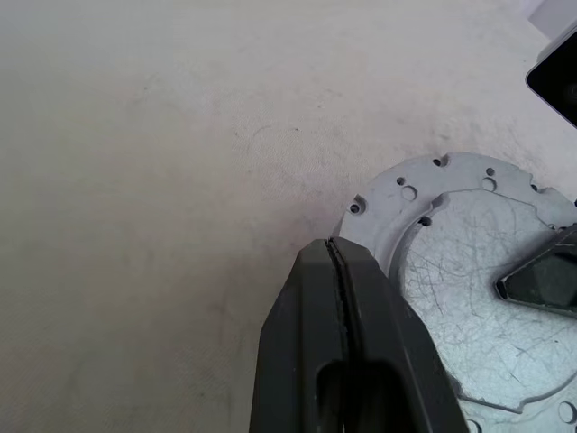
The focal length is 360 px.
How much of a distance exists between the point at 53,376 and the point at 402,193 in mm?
115

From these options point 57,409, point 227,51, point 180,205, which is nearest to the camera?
point 57,409

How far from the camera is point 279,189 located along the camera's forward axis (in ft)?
0.53

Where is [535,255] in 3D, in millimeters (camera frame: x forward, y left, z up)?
(102, -72, -11)

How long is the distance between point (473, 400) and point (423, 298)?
2.7 centimetres

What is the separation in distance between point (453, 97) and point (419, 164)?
0.617 ft

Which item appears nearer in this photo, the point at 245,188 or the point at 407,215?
the point at 407,215

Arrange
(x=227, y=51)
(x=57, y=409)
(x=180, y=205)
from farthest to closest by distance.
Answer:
(x=227, y=51), (x=180, y=205), (x=57, y=409)

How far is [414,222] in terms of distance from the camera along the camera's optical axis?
0.11 meters

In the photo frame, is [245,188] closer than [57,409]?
No

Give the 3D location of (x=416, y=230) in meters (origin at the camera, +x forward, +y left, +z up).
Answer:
(0.105, -0.038, -0.004)

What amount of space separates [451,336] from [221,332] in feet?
0.23

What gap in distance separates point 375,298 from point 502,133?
0.827 feet

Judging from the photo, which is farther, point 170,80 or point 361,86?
point 361,86

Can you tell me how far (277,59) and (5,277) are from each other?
0.17m

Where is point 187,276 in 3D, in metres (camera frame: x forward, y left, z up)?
(0.125, 0.035, -0.021)

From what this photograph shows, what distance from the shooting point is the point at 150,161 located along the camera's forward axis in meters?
0.15

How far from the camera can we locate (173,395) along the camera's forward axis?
10.2 centimetres

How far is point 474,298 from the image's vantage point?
0.323ft

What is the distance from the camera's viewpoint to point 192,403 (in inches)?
4.03

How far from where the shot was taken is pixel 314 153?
182 millimetres

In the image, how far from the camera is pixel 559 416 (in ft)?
0.28

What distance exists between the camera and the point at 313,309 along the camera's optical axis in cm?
6.4
